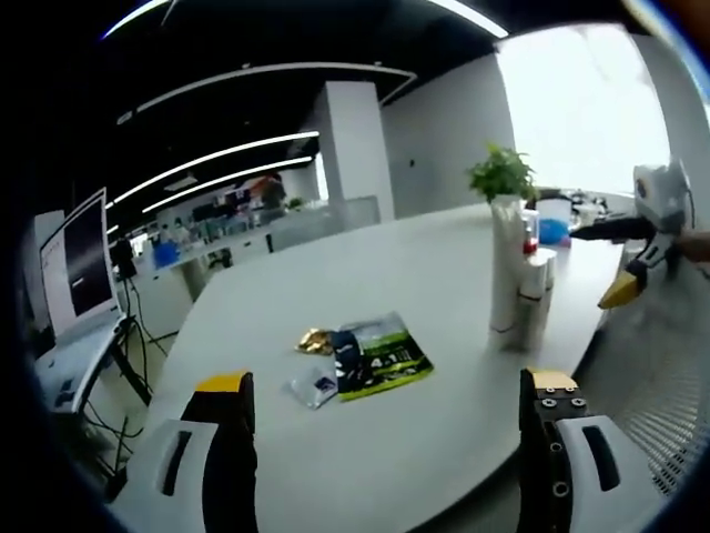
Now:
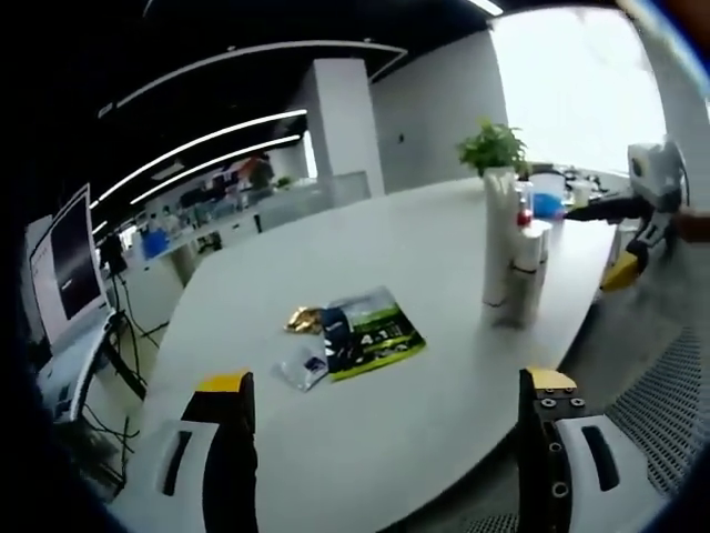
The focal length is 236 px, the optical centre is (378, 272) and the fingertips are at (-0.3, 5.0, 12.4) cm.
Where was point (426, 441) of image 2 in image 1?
[432, 460]
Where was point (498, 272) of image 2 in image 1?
[505, 299]
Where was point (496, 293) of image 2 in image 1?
[503, 319]
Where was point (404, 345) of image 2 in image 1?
[413, 369]
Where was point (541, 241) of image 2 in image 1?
[547, 269]
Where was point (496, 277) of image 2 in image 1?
[503, 303]
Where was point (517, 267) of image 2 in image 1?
[523, 294]
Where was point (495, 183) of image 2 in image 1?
[501, 214]
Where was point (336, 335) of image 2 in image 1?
[346, 357]
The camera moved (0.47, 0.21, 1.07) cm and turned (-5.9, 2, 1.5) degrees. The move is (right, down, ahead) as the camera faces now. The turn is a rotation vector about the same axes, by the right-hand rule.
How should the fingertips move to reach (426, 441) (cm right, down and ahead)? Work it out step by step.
Match in image 1: (432, 460)
Lens distortion: too large to triangulate
Depth by eye ≈ 15.9 cm
Right of the camera ≈ 4.0 cm
Down from the camera ≈ 14.2 cm
From the fingertips = (right, down, depth) − fingertips = (4.0, 14.2, 15.9) − (-0.3, 5.0, 12.4) = (4.3, 9.2, 3.5) cm
Would closing now pinch that exact spot? no
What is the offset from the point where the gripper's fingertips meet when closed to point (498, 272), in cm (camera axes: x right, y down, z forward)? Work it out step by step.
Match in image 1: (505, 299)
Lens distortion: too large to triangulate
Depth by eye ≈ 23.3 cm
Right of the camera ≈ 13.0 cm
Down from the camera ≈ 0.0 cm
From the fingertips = (right, down, depth) − fingertips = (13.0, 0.0, 23.3) − (-0.3, 5.0, 12.4) = (13.3, -5.0, 10.9) cm
Would closing now pinch that exact spot? no
